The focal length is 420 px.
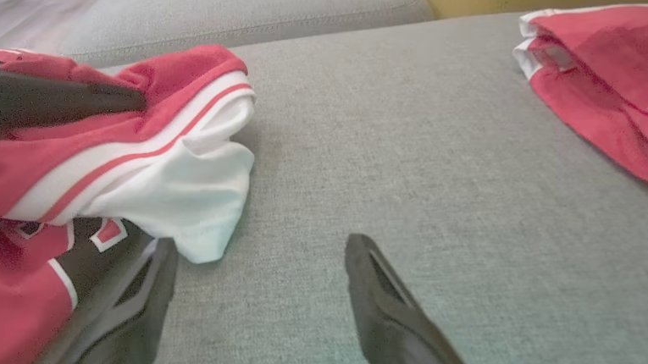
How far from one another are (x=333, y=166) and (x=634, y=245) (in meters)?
0.121

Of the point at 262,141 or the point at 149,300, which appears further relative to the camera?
the point at 262,141

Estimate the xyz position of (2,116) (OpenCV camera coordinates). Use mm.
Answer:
(-126, -27, 147)

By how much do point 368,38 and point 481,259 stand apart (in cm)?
25.2

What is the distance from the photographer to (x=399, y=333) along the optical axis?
7.8 centimetres

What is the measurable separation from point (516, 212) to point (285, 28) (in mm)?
456

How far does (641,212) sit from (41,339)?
233mm

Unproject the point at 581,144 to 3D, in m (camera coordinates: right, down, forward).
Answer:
(0.122, -0.017, 0.221)

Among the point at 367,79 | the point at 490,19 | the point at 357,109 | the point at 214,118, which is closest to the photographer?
the point at 214,118

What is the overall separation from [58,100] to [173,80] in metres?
0.061

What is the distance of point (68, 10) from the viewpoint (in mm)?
2172

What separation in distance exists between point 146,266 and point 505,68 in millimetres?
271

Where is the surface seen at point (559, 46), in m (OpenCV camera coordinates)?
(0.128, -0.074, 0.256)

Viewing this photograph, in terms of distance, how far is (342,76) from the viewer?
29.1 cm

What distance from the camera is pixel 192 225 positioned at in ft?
0.520

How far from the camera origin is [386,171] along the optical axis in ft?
0.667

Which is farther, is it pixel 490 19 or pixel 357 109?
pixel 490 19

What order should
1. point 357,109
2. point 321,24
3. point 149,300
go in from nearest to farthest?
1. point 149,300
2. point 357,109
3. point 321,24

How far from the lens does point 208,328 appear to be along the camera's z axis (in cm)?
13.9

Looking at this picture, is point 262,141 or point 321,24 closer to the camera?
point 262,141

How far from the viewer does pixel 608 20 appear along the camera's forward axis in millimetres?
226

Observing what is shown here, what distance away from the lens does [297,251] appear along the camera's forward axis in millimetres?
165

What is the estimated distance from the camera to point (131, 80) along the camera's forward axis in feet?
0.663
